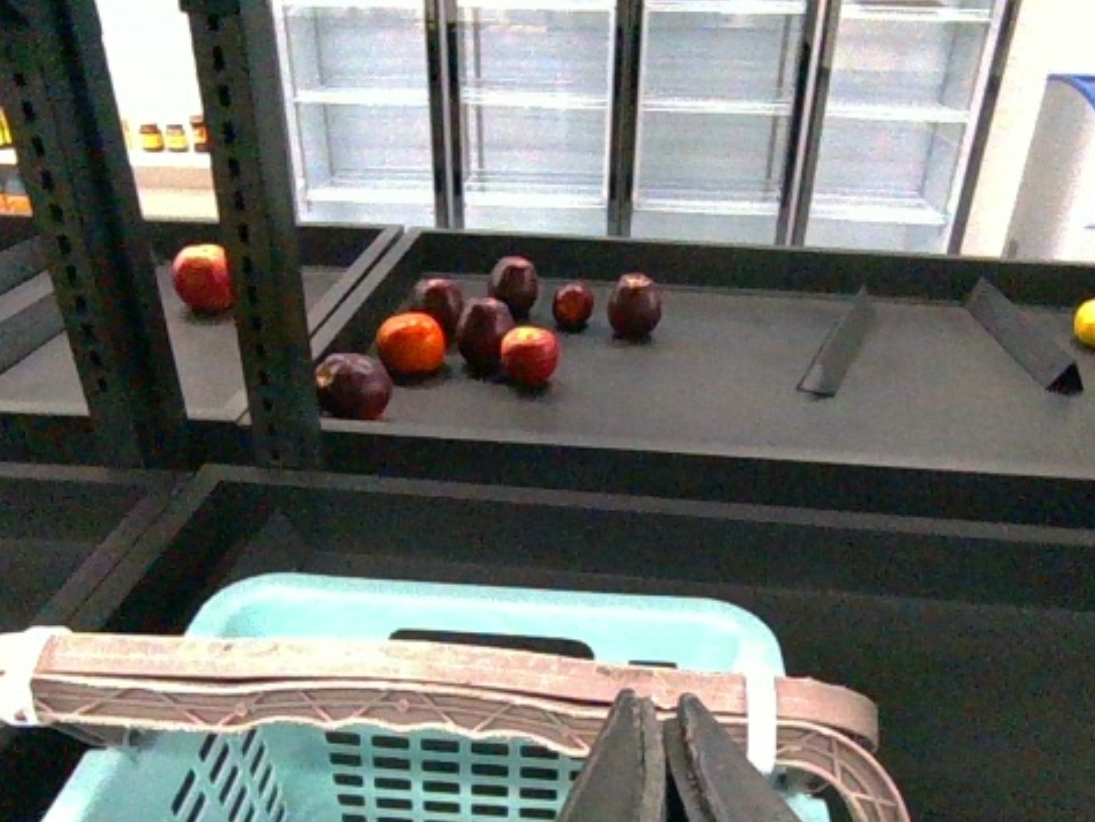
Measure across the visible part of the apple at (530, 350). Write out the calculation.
True span ≈ 7.6 cm
Opposite edges: (530, 326), (530, 386)
Apparent span = 386 - 326 = 60 px
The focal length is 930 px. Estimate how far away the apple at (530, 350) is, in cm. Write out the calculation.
Depth = focal length * true span / apparent span = 930 * 7.6 / 60 = 117.8 cm
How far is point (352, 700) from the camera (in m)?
0.26
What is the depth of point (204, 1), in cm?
63.2
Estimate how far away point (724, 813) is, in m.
0.08
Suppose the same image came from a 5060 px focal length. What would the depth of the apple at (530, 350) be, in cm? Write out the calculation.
Depth = focal length * true span / apparent span = 5060 * 7.6 / 60 = 640.9 cm
